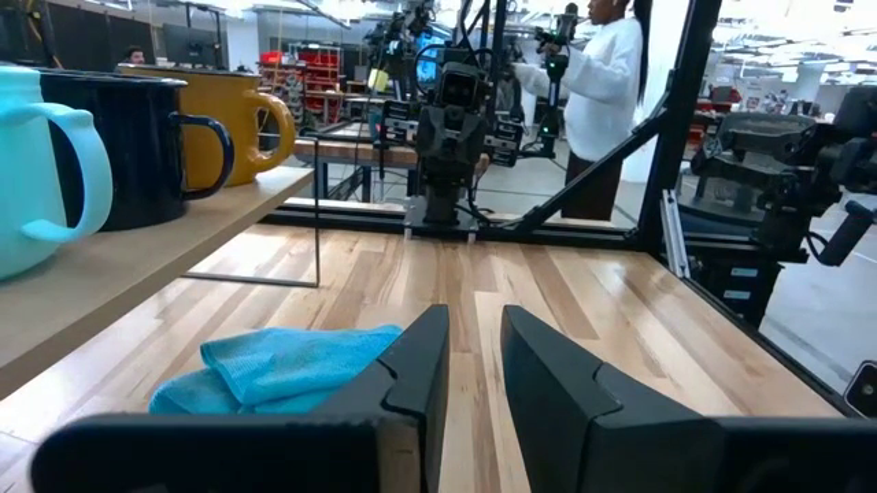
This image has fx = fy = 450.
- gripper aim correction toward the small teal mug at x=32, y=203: 19 cm left; 1 cm up
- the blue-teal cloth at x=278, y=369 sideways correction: 13 cm left
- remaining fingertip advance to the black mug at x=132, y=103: 17 cm
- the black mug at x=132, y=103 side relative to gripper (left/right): left
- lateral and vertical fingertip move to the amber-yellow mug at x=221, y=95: 19 cm left; 5 cm up
